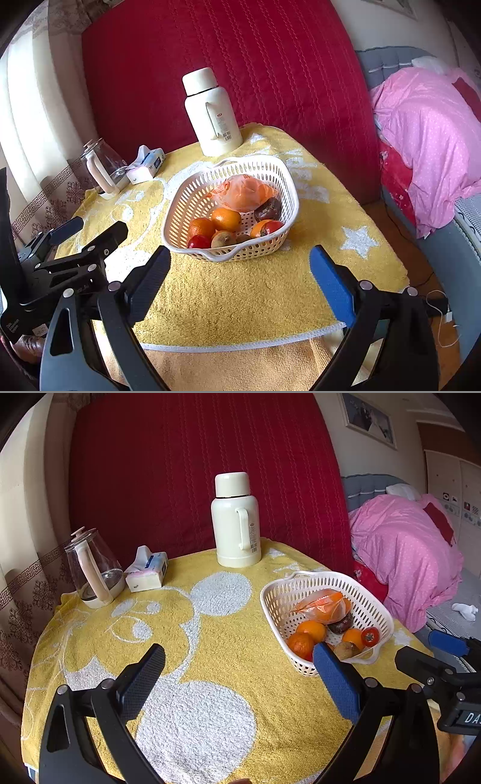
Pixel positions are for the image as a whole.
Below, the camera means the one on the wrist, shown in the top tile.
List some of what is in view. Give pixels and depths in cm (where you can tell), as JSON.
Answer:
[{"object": "cream thermos", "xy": [211, 113], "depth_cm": 43.1}, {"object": "white perforated basket", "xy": [282, 177], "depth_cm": 25.2}, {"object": "orange plastic bag", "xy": [245, 192], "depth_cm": 23.4}, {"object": "glass kettle", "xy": [104, 168]}, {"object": "dark purple fruit", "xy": [268, 209], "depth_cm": 25.0}, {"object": "tissue pack", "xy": [146, 165], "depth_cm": 50.3}]

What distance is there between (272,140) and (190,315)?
457mm

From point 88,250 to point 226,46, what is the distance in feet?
3.592

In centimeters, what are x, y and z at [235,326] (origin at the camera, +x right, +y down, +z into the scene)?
(-0.3, 13.8, 16.3)

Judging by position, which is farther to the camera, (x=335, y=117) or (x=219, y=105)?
(x=335, y=117)

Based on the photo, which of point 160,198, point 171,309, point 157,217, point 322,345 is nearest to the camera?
point 322,345

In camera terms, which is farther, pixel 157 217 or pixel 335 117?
pixel 335 117

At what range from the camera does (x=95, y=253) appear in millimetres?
102

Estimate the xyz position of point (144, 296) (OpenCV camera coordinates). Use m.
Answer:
(-0.046, 0.048, 0.073)

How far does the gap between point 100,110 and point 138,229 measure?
1120 mm

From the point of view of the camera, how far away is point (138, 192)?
1.540 feet

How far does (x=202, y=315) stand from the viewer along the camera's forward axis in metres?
0.182

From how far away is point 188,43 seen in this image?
74.6 centimetres

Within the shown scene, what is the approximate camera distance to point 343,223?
23.0 centimetres

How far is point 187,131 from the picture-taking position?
97.7 cm

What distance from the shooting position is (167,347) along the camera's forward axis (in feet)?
0.486

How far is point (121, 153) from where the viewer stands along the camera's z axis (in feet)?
3.420

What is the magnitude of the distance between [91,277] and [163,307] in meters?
0.155
